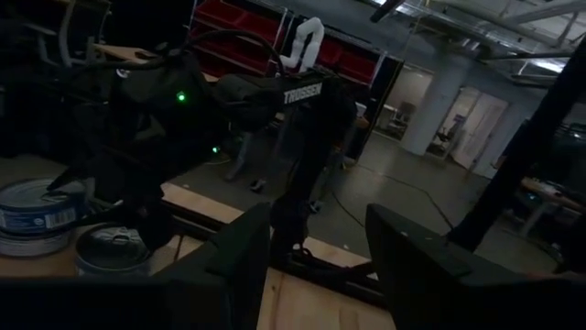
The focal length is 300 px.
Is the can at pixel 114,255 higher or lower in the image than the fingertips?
The can at pixel 114,255 is lower in the image.
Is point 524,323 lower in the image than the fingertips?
Yes.
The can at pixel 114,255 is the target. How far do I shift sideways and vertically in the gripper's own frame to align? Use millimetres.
To line the gripper up with the can at pixel 114,255 in its own frame, it should move 223 mm left and 159 mm down.
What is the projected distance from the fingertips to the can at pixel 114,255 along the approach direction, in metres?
0.192 m or so.
